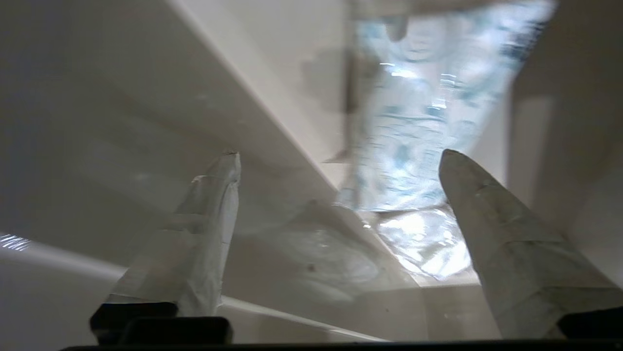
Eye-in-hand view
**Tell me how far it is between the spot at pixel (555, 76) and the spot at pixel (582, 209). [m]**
0.241

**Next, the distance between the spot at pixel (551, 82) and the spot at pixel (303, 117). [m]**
0.203

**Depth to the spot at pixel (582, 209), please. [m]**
0.395

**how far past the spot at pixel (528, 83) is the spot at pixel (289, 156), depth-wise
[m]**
0.065

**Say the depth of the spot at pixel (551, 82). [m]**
0.252

